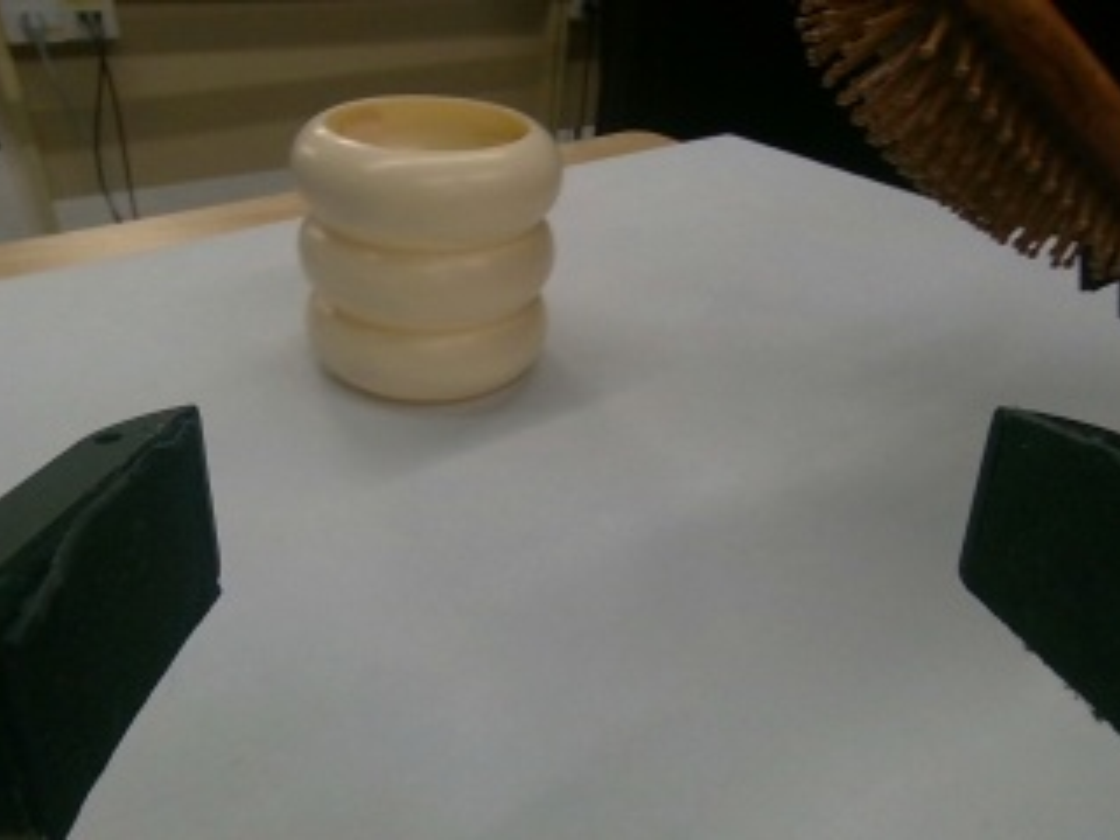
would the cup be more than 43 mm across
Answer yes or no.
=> Yes
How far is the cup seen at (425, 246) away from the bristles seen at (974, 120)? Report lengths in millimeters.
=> My estimate is 167 mm.
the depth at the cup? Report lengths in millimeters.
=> It's 267 mm away.
